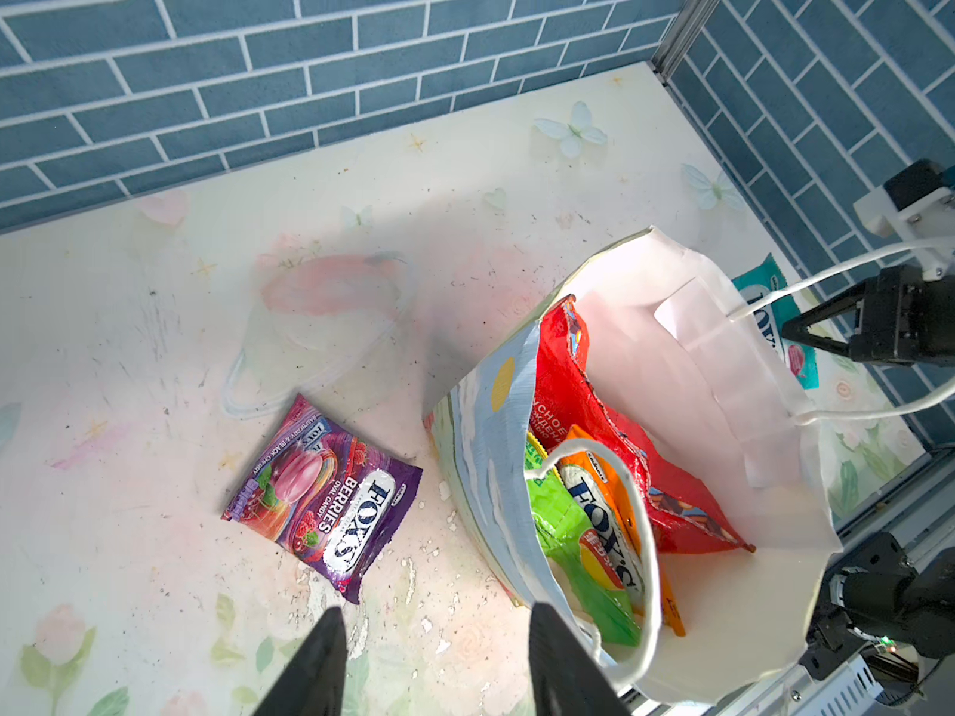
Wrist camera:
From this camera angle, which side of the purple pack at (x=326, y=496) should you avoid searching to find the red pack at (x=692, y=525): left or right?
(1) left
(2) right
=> 1
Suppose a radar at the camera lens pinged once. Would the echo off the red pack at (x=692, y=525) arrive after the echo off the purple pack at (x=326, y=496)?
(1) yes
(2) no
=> 2
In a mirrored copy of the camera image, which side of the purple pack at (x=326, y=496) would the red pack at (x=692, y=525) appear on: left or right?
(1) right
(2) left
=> 2
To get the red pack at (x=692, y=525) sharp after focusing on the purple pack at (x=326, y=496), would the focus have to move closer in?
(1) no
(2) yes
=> 2
